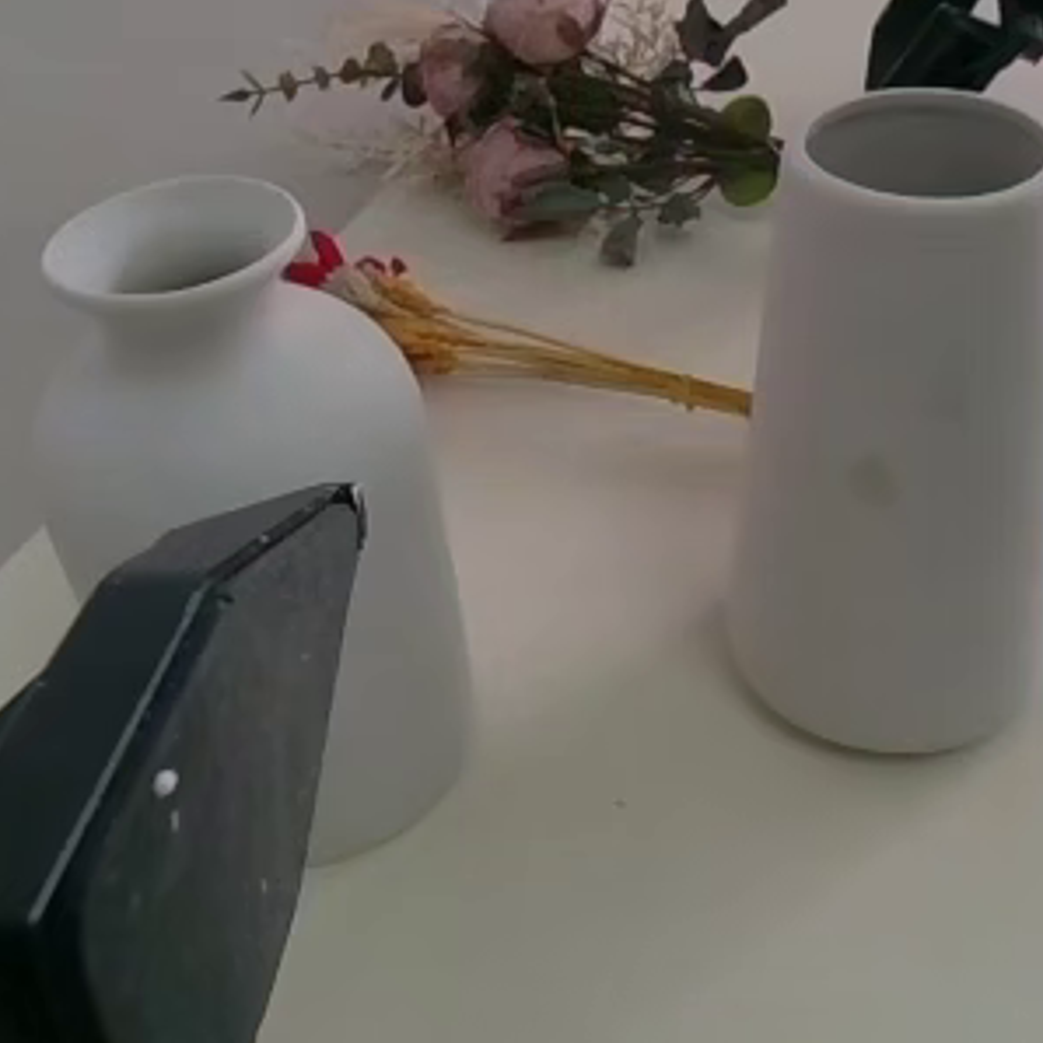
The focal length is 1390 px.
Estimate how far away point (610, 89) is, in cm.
52.7
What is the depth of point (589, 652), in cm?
35.5
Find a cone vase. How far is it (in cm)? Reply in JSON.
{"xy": [908, 418], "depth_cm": 27.5}
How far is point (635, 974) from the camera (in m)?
0.285
